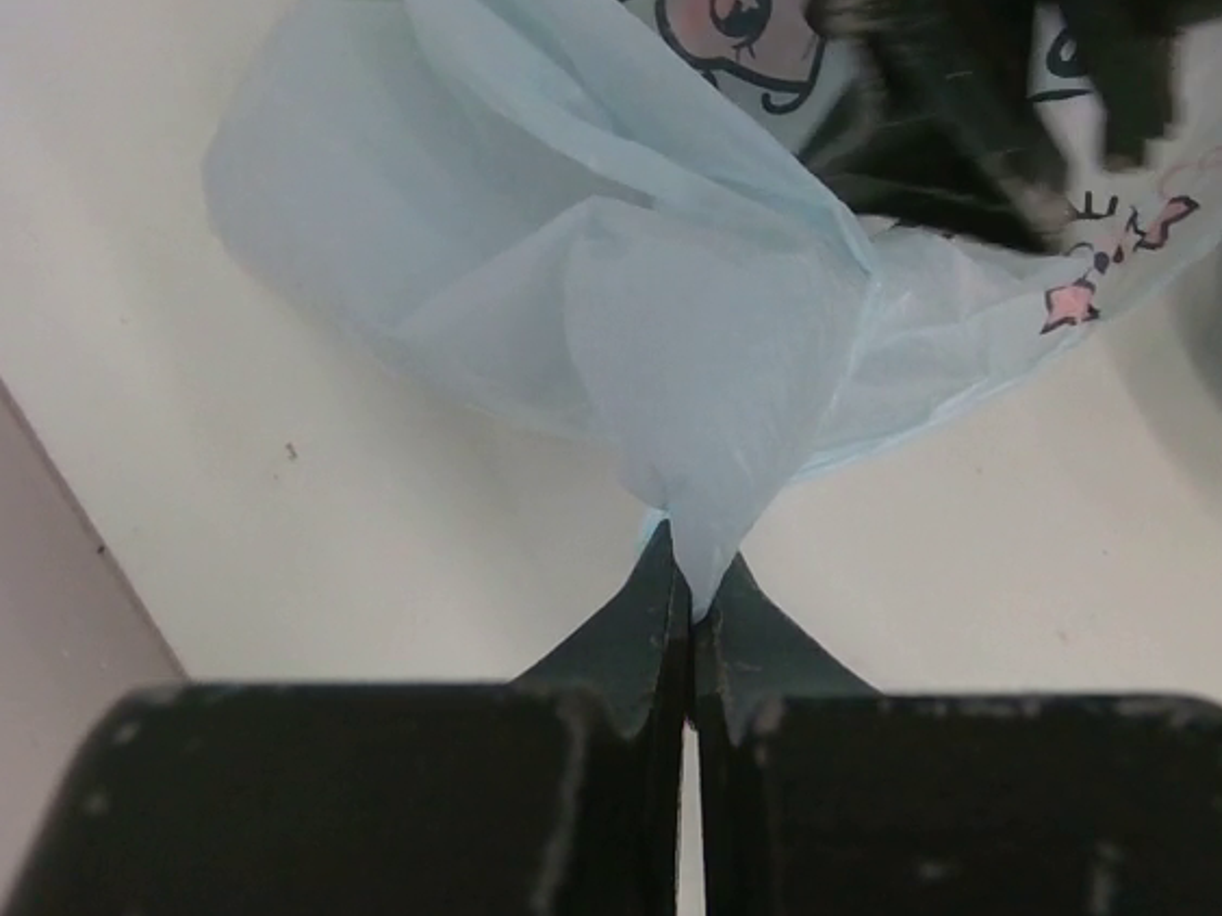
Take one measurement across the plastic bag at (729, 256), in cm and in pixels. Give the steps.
Real span ≈ 36.5 cm
Endpoints: (207, 186), (1123, 309)
Span in pixels = sqrt((1123 - 207)^2 + (309 - 186)^2) = 924 px
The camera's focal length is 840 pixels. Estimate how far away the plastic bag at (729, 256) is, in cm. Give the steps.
Depth = focal length * real span / span in pixels = 840 * 36.5 / 924 = 33.2 cm
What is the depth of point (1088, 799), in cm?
3.1
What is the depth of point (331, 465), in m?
0.364
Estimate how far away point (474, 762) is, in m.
0.032
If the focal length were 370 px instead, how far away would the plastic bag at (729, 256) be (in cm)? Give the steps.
Depth = focal length * real span / span in pixels = 370 * 36.5 / 924 = 14.6 cm
